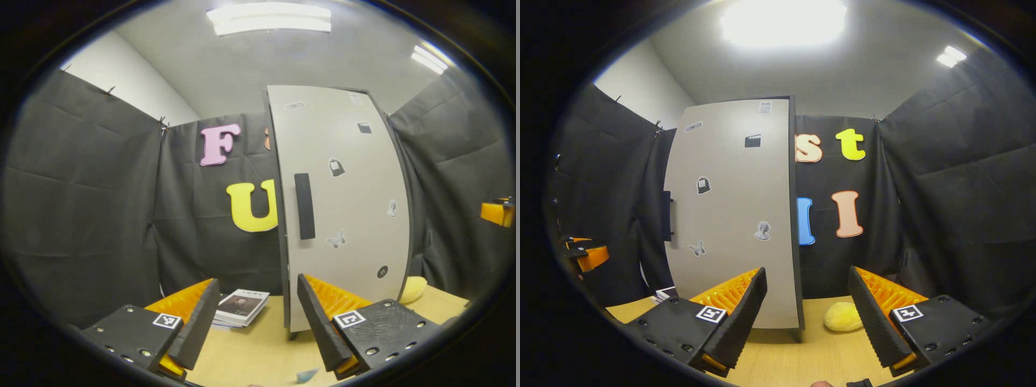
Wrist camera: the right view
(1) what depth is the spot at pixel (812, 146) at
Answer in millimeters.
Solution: 803 millimeters, roughly.
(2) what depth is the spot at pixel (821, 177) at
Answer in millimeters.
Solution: 791 millimeters, roughly.
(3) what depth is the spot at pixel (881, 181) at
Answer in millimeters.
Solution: 754 millimeters, roughly.
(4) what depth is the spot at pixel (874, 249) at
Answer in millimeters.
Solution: 718 millimeters, roughly.
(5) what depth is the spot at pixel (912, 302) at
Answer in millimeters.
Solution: 58 millimeters, roughly.
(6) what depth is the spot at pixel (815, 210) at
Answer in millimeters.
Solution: 768 millimeters, roughly.
